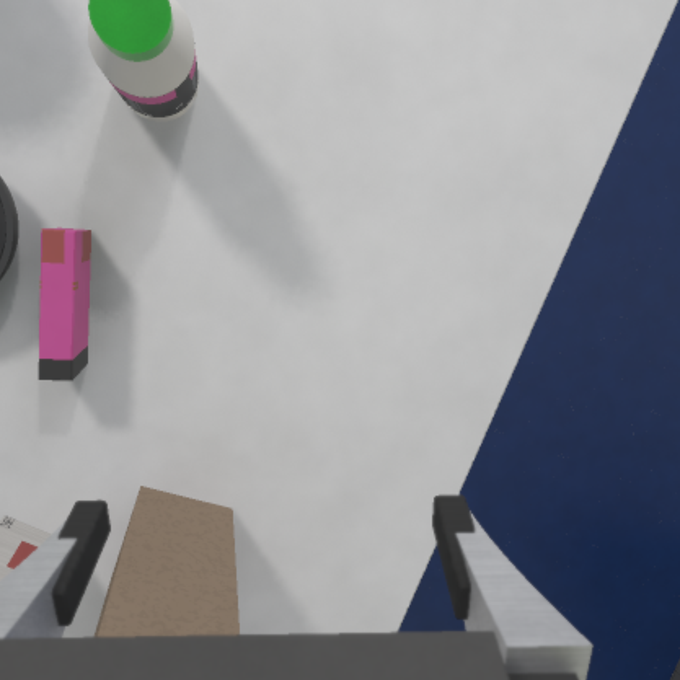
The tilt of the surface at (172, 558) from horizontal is 90°.
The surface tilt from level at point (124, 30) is 0°.
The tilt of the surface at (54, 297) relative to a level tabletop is 0°.
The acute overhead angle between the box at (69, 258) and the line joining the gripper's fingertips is 85°.
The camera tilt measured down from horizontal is 75°.
